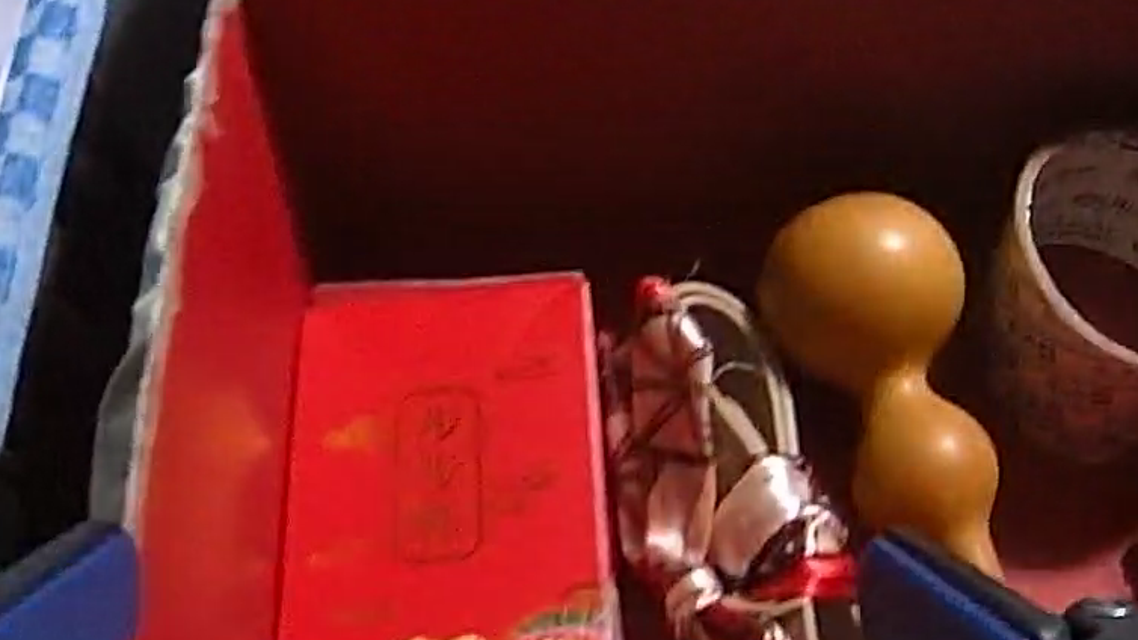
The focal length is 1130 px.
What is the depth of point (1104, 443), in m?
0.284
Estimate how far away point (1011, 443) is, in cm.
30.4
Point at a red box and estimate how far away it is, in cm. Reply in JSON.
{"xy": [444, 556], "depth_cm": 26.5}
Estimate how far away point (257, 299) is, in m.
0.269
